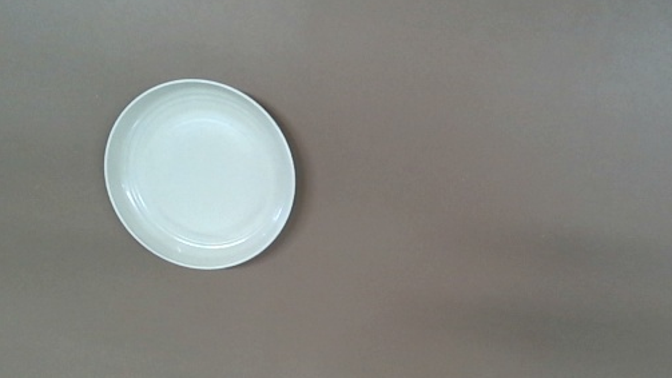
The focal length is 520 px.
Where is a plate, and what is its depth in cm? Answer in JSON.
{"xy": [198, 159], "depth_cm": 54.7}
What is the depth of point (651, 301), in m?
0.580
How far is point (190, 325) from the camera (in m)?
0.604
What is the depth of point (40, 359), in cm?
62.2
